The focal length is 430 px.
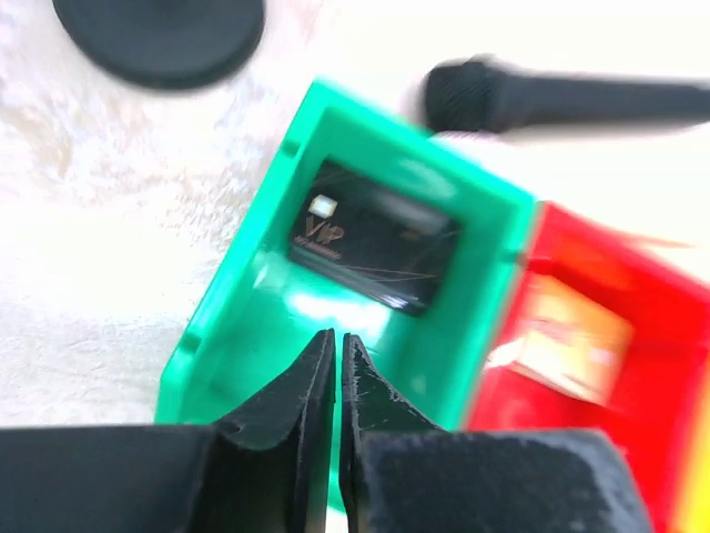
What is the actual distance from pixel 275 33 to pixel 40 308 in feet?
0.68

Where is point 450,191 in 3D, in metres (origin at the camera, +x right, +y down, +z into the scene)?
(0.044, -0.039, 0.214)

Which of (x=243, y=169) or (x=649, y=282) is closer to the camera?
(x=649, y=282)

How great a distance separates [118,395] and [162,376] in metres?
0.09

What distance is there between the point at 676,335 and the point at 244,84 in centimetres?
28.7

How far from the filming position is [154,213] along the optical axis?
0.24 metres

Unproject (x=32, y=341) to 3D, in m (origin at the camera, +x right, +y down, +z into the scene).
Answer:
(-0.172, 0.037, 0.223)

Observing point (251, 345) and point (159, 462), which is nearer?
point (159, 462)

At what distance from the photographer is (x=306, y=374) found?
0.10 meters

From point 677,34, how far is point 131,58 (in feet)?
1.28

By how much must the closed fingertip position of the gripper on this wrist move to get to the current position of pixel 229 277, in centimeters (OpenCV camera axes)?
(-4.4, -2.2, 2.3)

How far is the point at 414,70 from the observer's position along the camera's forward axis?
28.4 centimetres

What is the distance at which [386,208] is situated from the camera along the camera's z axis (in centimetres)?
24.0

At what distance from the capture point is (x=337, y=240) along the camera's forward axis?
23.5 centimetres

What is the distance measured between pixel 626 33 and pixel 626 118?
0.304 ft

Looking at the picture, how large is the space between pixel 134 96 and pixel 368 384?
0.773 feet

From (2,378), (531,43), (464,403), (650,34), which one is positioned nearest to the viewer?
(464,403)

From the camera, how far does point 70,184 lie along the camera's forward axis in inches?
9.23

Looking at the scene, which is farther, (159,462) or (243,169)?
(243,169)

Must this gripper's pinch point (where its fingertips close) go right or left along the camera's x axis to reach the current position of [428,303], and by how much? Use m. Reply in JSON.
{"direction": "right", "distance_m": 0.045}

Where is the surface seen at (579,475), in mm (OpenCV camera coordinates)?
(16, 15, 32)

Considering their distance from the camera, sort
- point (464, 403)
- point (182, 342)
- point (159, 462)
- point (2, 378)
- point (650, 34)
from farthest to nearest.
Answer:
point (650, 34) > point (2, 378) > point (464, 403) > point (182, 342) > point (159, 462)

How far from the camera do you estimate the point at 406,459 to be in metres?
0.03

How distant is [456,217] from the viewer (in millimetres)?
241

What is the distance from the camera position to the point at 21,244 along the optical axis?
0.744 ft

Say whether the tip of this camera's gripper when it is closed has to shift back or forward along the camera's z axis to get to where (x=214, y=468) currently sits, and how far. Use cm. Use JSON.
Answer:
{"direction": "back", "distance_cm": 11.6}

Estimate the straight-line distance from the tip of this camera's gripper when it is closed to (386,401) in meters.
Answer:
0.06
